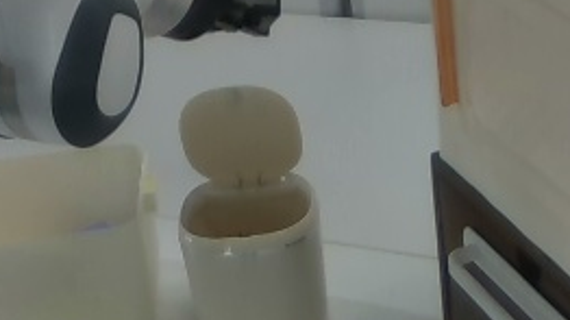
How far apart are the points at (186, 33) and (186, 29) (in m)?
0.007
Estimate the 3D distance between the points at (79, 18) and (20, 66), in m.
0.051
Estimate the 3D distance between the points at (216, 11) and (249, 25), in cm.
8.7
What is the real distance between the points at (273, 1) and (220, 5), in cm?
5.0
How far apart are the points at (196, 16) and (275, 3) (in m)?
0.078
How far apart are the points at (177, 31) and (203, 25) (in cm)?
2.3
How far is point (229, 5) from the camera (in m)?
1.064
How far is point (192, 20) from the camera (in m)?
1.034
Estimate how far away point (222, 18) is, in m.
1.086
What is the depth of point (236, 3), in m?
1.065
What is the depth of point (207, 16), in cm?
104.3
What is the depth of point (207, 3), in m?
1.034
